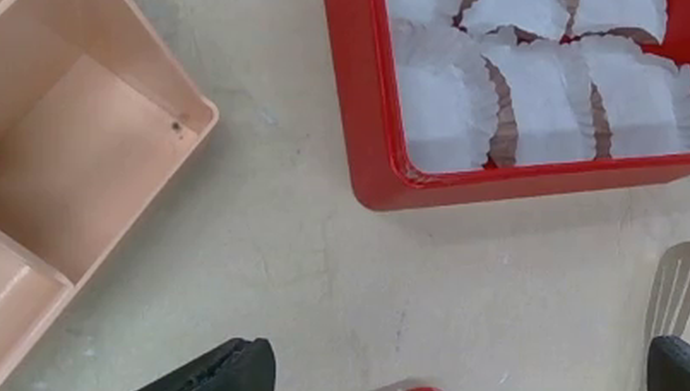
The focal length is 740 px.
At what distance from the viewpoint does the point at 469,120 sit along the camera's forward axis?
1.158 feet

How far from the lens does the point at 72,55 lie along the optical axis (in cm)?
31.8

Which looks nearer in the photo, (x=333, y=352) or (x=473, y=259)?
(x=333, y=352)

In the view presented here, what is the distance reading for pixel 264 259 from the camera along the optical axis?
1.098 feet

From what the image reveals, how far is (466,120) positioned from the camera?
35.3cm

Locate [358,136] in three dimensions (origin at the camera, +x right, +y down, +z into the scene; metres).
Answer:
(0.007, -0.026, 0.335)

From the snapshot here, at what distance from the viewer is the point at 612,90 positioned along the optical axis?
15.21 inches

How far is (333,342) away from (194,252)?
71 millimetres

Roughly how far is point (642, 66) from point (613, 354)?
0.525ft

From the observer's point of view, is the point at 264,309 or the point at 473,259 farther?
the point at 473,259

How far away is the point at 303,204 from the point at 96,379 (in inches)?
4.30

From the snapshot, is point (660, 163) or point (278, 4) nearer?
point (660, 163)

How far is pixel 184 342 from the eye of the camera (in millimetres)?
320

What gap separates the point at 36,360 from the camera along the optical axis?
0.305m

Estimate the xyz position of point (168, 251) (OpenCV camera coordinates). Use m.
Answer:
(-0.071, 0.024, 0.326)

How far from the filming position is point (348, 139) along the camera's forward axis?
35.0 centimetres

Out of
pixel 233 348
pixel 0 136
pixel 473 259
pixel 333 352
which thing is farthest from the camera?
pixel 473 259

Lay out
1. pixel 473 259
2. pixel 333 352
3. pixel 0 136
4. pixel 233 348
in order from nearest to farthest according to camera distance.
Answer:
pixel 233 348 < pixel 0 136 < pixel 333 352 < pixel 473 259

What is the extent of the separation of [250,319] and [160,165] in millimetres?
75

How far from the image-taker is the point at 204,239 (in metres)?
0.331

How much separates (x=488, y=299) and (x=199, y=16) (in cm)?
18.7

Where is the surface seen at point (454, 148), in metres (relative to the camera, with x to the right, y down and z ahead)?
(0.053, -0.023, 0.353)

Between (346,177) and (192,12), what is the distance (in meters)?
0.099
